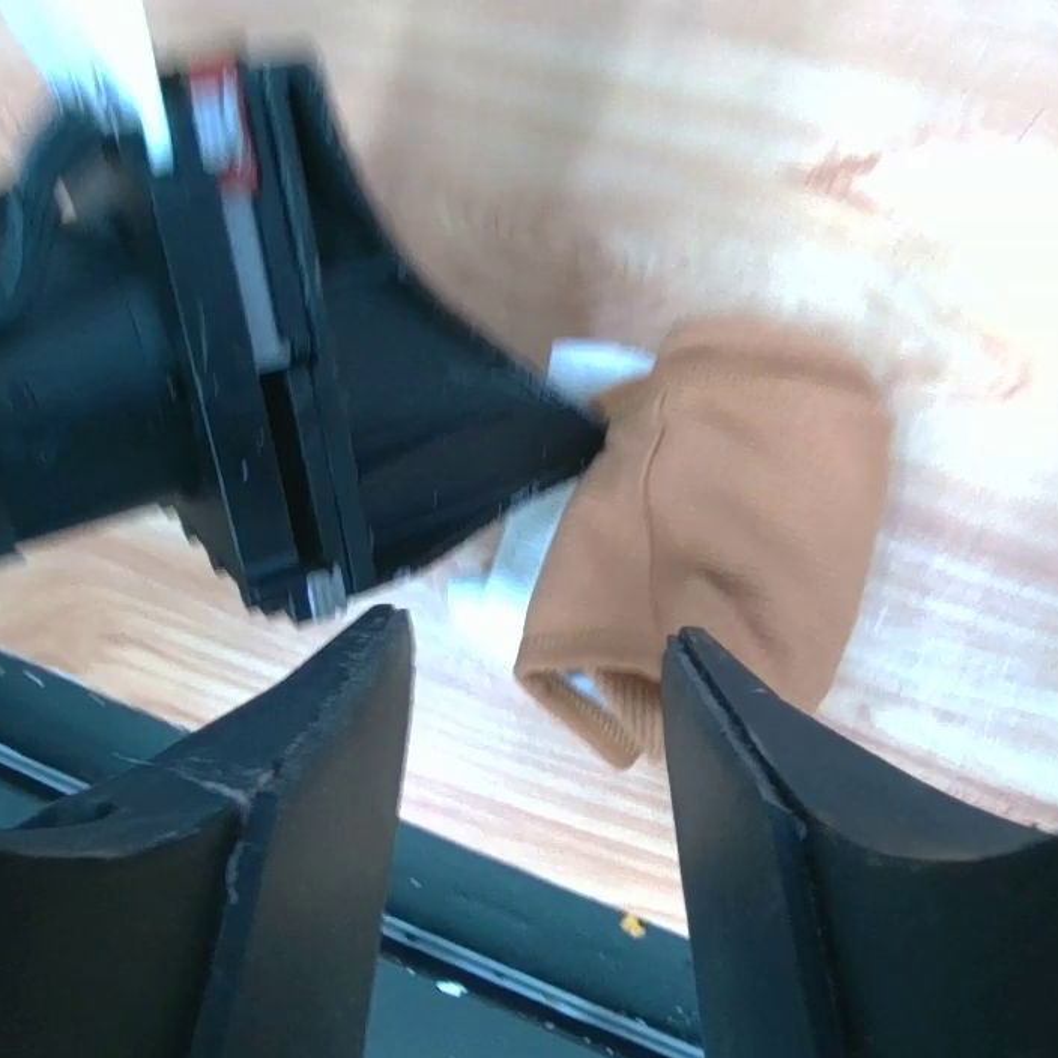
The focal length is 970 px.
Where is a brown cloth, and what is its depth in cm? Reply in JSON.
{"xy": [714, 535], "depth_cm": 21.6}
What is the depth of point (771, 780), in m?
0.085
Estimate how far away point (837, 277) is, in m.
0.248
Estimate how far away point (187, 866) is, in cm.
6.0
